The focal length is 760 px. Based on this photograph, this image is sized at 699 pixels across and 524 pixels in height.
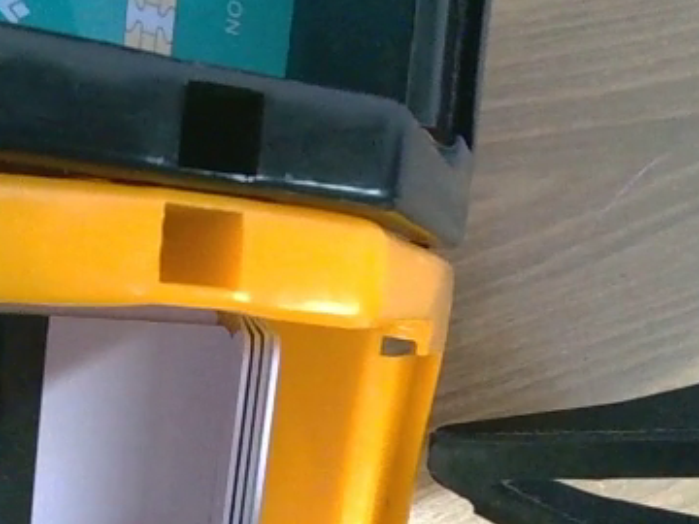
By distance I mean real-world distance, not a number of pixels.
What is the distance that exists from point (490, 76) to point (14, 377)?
0.113 m

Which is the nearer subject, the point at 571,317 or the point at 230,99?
the point at 230,99

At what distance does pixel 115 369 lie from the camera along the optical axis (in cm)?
11.9

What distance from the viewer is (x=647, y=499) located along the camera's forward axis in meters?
0.196

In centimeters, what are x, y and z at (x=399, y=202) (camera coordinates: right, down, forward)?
(0.4, -0.5, 7.1)

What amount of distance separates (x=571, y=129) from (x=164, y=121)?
0.134 m

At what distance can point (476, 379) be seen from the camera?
0.172 meters

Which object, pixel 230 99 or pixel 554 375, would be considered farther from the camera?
pixel 554 375

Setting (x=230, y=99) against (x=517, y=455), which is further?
(x=517, y=455)

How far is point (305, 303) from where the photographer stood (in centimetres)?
6.9

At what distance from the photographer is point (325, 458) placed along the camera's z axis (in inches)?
4.47

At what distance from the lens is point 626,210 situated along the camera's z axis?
0.611 feet

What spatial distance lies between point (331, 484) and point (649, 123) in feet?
0.396

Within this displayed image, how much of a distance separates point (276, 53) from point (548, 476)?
0.088 meters

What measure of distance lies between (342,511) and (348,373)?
2.1cm

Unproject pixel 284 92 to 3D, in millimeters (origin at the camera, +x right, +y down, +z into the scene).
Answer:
(-6, -14, 65)

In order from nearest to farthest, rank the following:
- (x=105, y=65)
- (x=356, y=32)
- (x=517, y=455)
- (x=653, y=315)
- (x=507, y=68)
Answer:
(x=105, y=65) → (x=356, y=32) → (x=517, y=455) → (x=507, y=68) → (x=653, y=315)

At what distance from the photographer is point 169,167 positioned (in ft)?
0.200

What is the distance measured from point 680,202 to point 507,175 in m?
0.049

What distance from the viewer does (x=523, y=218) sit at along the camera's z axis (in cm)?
17.4

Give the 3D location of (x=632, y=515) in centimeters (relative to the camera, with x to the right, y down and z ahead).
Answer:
(5.4, 4.9, 15.1)

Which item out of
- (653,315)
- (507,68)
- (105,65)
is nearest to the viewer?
(105,65)

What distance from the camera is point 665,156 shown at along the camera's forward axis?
0.190 m
